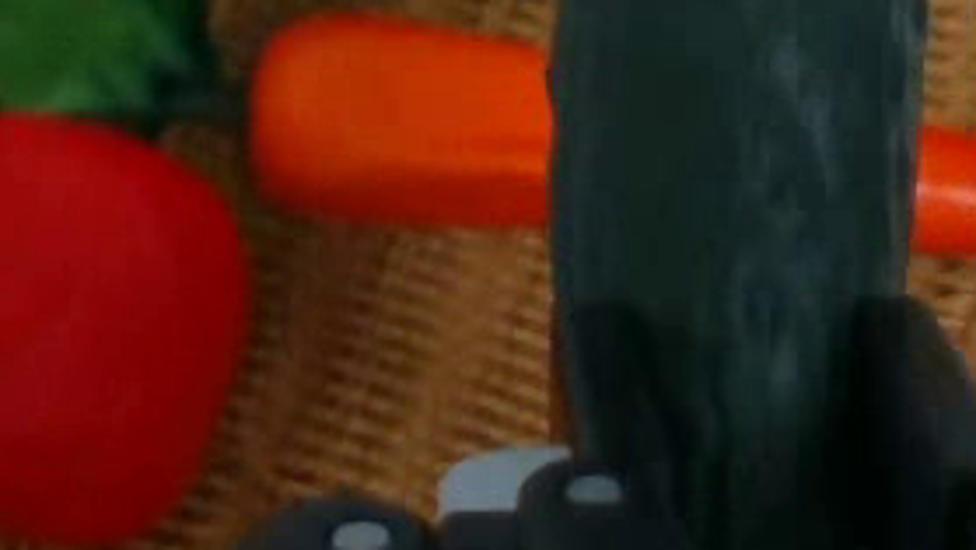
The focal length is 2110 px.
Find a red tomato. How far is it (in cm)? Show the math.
Pixel: (68, 289)
Edge pixels: (19, 538), (102, 126)
Size in the image = √((102 - 19)² + (538 - 126)²) = 420 px
Real size ≈ 7.6 cm
Distance = focal length × real size / size in the image = 2110 × 7.6 / 420 = 38.2 cm
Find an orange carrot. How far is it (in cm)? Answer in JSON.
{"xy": [386, 120], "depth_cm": 40.5}
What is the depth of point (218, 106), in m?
0.433
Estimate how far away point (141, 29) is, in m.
0.425
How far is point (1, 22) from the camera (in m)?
0.404
